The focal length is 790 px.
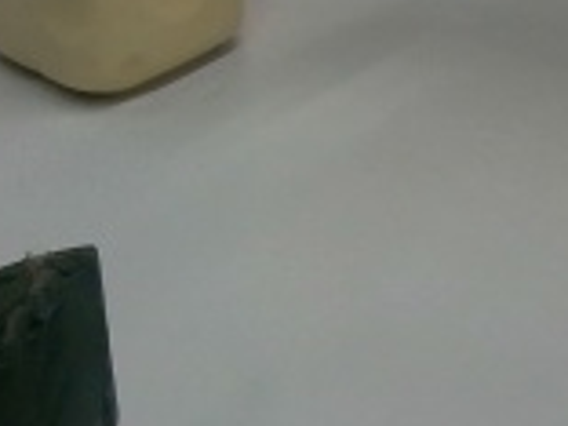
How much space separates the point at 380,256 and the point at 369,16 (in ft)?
0.511

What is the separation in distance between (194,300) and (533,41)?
0.193 m

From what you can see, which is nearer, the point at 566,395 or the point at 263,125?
the point at 566,395

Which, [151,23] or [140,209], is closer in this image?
[140,209]

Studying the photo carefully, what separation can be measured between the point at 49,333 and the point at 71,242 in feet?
0.544

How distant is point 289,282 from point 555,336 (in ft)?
0.245

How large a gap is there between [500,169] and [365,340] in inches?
3.47

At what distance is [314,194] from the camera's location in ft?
0.830

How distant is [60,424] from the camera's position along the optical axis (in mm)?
82

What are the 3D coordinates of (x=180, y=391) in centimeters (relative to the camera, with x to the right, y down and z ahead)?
(-2.4, 4.3, 19.6)

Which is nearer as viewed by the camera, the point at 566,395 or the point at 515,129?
the point at 566,395

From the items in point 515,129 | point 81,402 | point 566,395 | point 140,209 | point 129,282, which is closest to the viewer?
point 81,402

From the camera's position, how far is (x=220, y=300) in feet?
0.720

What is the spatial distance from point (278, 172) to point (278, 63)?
73mm

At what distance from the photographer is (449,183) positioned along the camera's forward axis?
0.833 feet

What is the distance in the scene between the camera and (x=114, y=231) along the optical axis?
24.5 cm

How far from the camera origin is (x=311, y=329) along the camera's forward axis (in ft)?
0.687

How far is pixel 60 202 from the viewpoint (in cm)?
25.7

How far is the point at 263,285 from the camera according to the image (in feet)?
0.730

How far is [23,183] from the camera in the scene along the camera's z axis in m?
0.265

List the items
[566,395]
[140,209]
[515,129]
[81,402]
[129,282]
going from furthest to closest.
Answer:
[515,129]
[140,209]
[129,282]
[566,395]
[81,402]

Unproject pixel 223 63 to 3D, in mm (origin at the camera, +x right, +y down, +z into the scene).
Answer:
(-22, -58, 321)

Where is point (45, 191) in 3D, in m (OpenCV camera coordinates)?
(-0.072, -0.006, 0.262)
